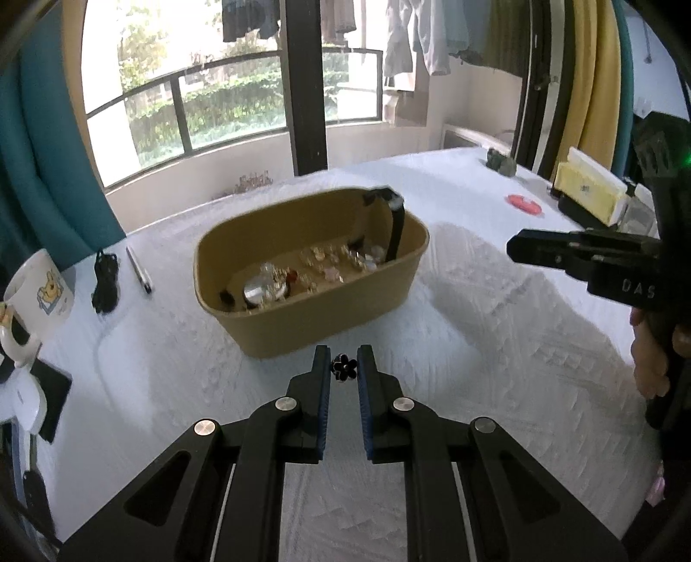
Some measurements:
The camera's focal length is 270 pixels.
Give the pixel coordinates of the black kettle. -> no black kettle visible
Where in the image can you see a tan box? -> 302,320
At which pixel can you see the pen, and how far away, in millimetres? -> 139,270, 240 millimetres
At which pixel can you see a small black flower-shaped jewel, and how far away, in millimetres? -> 344,368, 121 millimetres
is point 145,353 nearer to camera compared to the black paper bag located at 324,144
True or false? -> not in view
